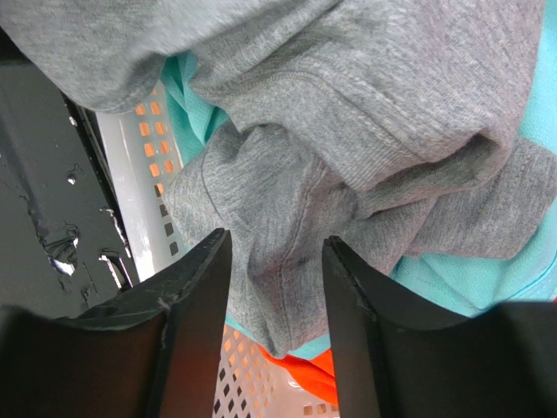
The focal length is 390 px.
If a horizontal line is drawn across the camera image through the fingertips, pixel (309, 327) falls below it.
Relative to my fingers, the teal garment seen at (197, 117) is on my left.
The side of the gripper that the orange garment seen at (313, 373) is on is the right.
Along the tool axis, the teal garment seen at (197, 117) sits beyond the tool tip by 6.2 cm.
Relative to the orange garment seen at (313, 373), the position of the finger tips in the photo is higher.
